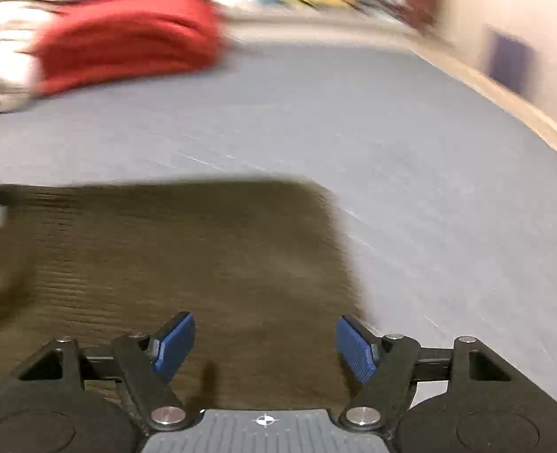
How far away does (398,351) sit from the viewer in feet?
0.278

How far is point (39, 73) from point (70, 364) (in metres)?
1.054

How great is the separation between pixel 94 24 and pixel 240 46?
61.7 cm

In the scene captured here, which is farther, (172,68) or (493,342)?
(172,68)

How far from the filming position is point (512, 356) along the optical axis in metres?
0.222

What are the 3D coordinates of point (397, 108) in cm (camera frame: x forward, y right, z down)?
(65.6, 25.7, -25.8)

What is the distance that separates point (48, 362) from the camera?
0.228ft

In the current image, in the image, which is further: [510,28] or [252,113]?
[510,28]

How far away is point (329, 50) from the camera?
43.83 inches

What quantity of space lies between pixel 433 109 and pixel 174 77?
2.226 ft

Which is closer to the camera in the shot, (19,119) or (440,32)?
(19,119)

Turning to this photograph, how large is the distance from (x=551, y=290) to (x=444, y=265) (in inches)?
5.90

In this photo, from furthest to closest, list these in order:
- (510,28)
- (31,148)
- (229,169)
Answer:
1. (510,28)
2. (31,148)
3. (229,169)

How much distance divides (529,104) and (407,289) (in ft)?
2.806

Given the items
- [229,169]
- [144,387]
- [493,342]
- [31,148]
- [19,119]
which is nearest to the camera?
[144,387]

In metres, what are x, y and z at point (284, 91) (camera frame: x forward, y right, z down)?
(0.712, 0.015, -0.307)

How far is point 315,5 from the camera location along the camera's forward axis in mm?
1287

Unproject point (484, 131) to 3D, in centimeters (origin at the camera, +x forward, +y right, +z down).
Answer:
(60.7, 45.4, -21.5)

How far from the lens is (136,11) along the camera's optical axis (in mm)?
663

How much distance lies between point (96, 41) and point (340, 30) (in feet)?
3.115

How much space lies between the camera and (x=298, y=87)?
0.739 m

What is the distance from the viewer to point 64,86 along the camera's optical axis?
0.774 metres

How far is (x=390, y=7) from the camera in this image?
1223 millimetres
